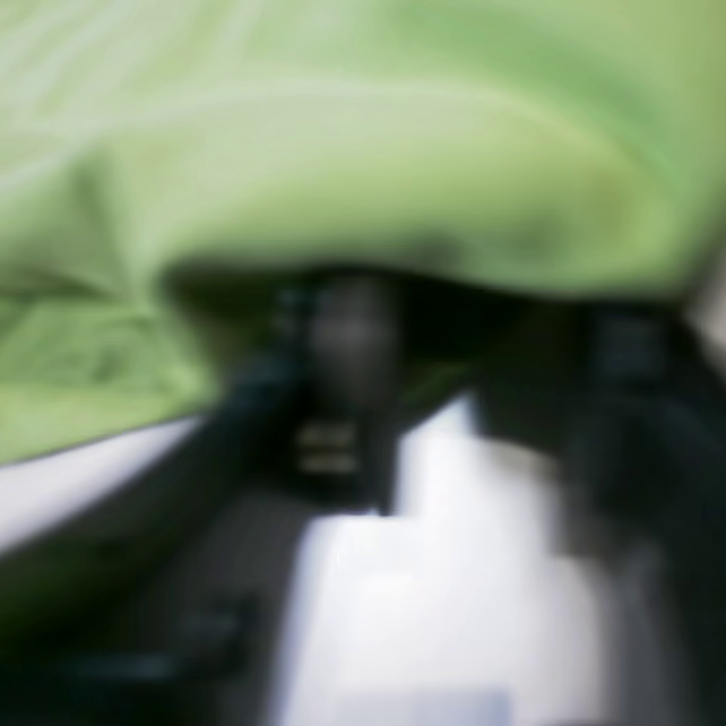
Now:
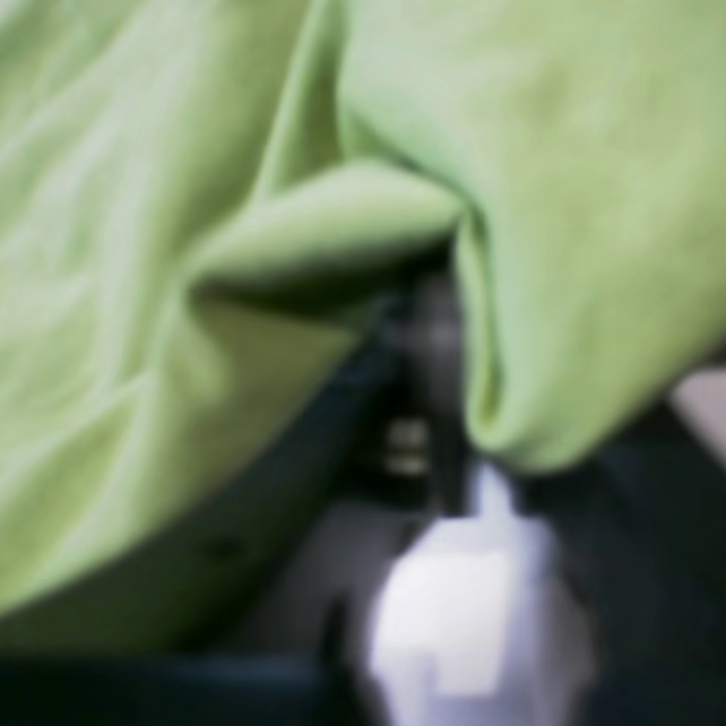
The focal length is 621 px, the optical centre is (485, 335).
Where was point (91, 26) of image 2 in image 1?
out of view
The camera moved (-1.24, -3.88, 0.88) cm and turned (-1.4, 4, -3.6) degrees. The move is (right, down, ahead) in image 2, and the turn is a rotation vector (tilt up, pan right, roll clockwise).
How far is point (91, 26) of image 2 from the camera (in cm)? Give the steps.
Match in image 1: out of view, so can't triangulate
Depth ≈ 16.1 cm
